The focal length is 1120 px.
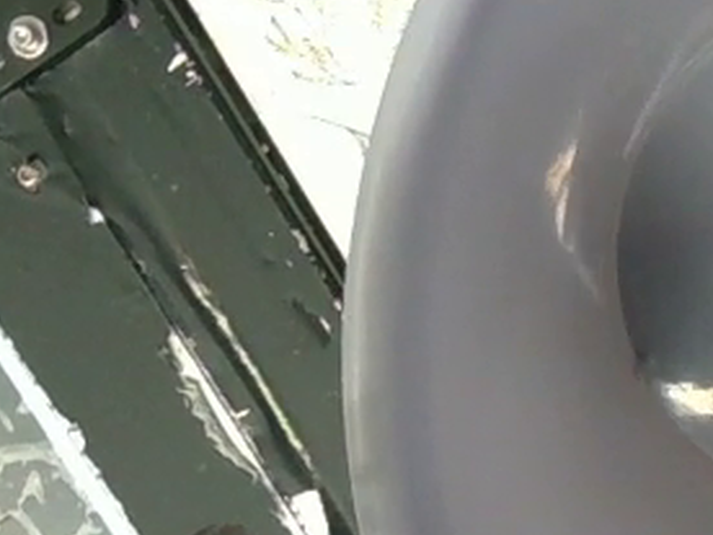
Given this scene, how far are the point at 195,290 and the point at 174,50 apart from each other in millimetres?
89

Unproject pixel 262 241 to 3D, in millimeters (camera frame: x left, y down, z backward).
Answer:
(34, -9, -435)

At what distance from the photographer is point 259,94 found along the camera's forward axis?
433 mm

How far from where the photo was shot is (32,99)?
448 millimetres

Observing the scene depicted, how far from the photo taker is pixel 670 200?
404 millimetres

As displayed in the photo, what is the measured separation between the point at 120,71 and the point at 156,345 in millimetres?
103

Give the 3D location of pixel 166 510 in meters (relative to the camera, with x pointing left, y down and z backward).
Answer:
(0.074, 0.096, -0.445)

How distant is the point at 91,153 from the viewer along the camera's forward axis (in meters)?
0.447

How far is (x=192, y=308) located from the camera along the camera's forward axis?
44.3 centimetres

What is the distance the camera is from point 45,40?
441mm

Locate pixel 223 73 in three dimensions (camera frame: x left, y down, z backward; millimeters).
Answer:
(48, -72, -445)

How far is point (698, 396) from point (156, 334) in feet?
0.683

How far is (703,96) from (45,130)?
0.245 meters

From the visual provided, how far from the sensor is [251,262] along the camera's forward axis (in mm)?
436

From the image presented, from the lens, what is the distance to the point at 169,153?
0.441 meters

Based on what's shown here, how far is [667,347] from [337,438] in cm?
13.1

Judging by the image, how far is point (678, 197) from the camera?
40.3cm
